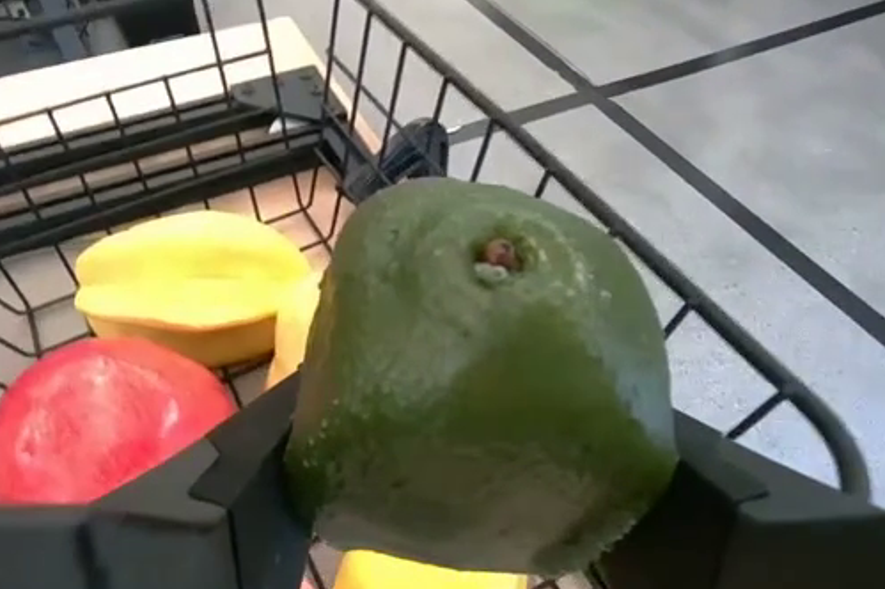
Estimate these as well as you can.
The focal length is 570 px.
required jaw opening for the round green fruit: 5 cm
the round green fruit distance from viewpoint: 7 cm
